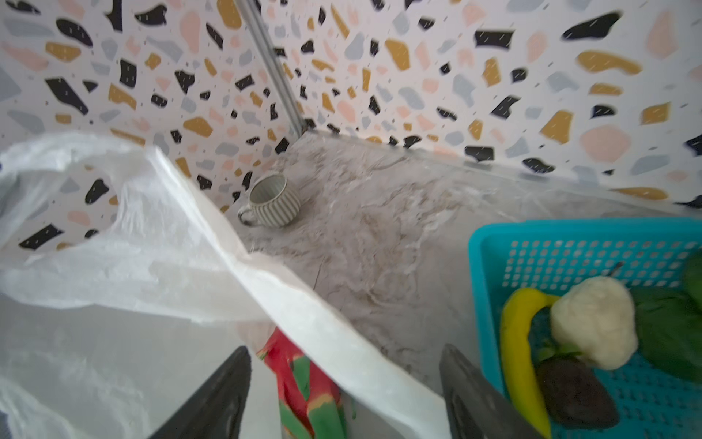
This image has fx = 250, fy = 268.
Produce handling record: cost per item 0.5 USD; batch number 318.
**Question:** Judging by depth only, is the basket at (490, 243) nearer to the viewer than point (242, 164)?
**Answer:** Yes.

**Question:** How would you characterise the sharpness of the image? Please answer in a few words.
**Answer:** Somewhat soft and blurry.

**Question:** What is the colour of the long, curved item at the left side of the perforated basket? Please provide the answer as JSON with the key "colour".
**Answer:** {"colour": "yellow"}

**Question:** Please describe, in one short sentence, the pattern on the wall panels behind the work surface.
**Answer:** The panels bear a terrazzo-style pattern of irregular, multicoloured chips on a white background.

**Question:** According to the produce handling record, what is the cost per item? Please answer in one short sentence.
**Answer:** The cost per item is 0.5 USD.

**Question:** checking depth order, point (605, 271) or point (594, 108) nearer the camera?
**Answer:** Point (605, 271).

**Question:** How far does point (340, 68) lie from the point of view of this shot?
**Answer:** 56.3 centimetres.

